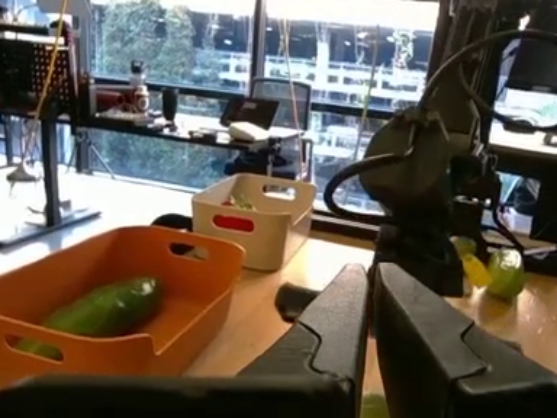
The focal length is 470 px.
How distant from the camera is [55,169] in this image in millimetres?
3128

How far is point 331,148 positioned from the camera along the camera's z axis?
3.210 meters

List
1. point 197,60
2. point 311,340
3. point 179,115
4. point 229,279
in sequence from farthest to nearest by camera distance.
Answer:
point 197,60 → point 179,115 → point 229,279 → point 311,340

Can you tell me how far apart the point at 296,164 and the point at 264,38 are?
36.35 inches

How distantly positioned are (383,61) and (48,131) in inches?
82.66

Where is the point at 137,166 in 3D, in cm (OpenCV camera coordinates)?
(-105.8, -32.5, 367.8)

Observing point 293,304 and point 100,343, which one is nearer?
point 100,343

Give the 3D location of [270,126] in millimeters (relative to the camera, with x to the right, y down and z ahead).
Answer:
(-39, -468, 2697)

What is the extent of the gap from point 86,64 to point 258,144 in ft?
3.313

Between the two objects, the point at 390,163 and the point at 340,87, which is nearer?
the point at 390,163

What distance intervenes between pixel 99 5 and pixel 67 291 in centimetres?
350.4

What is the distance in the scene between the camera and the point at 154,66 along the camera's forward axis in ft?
11.152

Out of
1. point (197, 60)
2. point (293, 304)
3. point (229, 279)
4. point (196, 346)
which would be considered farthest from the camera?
point (197, 60)

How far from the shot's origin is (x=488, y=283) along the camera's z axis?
1.948 ft

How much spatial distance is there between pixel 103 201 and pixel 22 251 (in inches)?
31.97

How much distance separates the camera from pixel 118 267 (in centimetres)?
50.5

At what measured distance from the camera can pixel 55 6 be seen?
139.22 inches

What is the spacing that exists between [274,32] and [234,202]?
2627 millimetres

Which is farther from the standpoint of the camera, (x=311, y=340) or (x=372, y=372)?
(x=372, y=372)

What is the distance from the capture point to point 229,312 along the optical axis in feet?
1.673

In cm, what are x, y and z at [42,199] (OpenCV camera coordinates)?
(-169.1, -7.0, 357.2)

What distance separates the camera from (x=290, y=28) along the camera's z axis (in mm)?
3057

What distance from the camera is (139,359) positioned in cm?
32.8
